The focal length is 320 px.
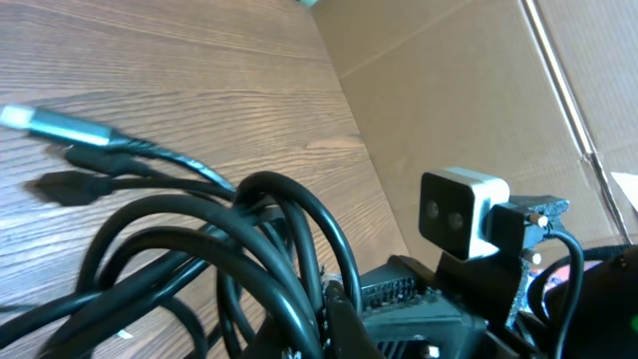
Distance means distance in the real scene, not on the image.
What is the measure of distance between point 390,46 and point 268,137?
411 mm

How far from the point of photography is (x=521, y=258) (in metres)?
0.147

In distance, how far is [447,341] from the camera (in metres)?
0.143

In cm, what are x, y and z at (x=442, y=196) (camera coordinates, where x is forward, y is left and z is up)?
(16.5, -6.2, -0.9)

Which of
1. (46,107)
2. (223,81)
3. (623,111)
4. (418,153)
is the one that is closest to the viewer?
(46,107)

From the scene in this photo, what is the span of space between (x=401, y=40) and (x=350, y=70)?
0.147m

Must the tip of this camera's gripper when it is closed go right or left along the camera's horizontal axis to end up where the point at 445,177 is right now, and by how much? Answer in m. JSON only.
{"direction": "right", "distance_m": 0.064}

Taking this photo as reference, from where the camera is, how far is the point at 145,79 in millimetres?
432

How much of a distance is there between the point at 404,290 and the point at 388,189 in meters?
0.708

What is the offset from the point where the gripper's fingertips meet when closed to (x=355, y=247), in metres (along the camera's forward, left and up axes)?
(0.589, -0.075, -0.109)

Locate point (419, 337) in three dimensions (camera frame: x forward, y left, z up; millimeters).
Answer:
(141, -43, -69)

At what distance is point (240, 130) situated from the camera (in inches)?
21.16

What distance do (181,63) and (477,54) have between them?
1.927 feet

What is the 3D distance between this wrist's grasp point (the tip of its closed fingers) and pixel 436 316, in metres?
0.078

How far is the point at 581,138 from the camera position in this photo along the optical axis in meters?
0.626

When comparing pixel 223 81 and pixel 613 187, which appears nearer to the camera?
pixel 223 81

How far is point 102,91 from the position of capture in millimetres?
384

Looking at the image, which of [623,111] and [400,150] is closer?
[623,111]

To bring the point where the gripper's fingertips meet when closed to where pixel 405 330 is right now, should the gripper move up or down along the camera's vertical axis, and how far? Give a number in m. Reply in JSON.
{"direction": "down", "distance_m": 0.031}

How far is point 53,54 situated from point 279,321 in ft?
1.450

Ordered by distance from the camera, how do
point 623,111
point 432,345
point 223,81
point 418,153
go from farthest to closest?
point 418,153, point 623,111, point 223,81, point 432,345

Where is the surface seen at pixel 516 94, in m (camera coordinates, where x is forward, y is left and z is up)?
(0.666, -0.408, 0.177)

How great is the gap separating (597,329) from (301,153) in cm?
52.8

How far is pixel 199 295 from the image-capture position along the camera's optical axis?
0.398 meters

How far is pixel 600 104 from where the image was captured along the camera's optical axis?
599 millimetres

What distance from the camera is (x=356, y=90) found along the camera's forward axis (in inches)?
33.56

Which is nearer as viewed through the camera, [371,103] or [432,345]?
[432,345]
